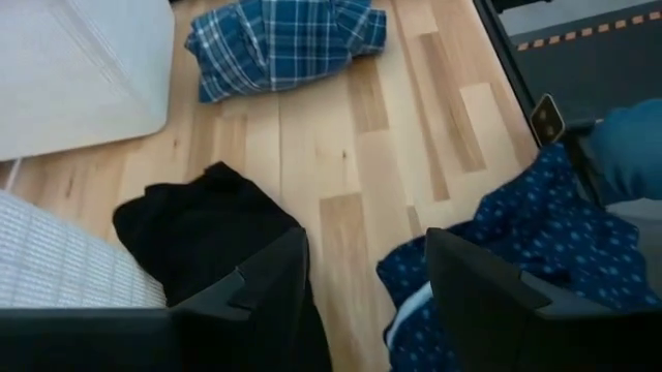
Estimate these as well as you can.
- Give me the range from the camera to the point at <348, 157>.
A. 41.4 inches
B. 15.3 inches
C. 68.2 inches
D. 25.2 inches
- B
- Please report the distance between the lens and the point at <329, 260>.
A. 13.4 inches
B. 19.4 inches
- A
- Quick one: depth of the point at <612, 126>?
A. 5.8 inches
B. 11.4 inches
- B
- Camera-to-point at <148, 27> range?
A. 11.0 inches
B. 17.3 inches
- B
